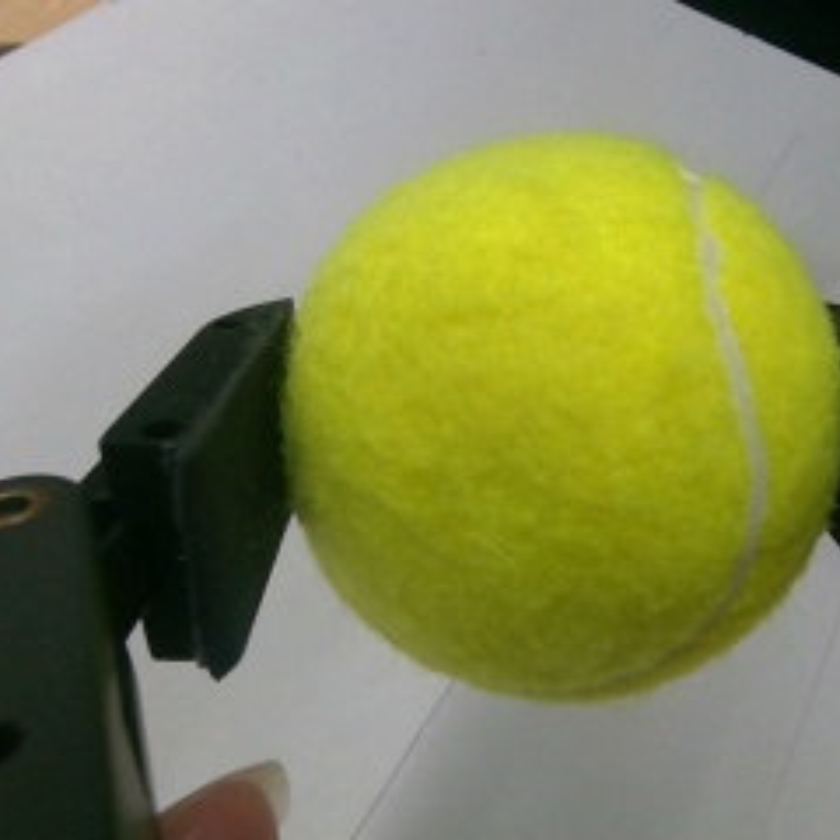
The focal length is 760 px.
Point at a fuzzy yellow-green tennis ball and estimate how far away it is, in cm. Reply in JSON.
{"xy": [565, 393], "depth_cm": 7.6}
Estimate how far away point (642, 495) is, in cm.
7.6
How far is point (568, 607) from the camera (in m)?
0.080
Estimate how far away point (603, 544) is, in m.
0.077
